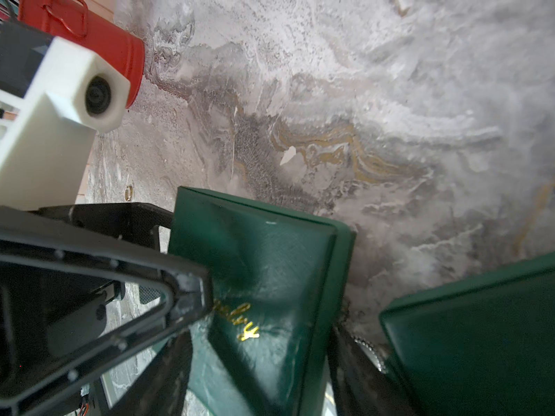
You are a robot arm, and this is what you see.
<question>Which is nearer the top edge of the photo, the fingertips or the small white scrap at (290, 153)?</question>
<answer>The small white scrap at (290, 153)</answer>
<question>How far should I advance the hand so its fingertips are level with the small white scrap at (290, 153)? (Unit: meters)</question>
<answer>0.075 m</answer>
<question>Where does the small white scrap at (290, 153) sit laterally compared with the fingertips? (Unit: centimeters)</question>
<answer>Right: 1.6 cm</answer>
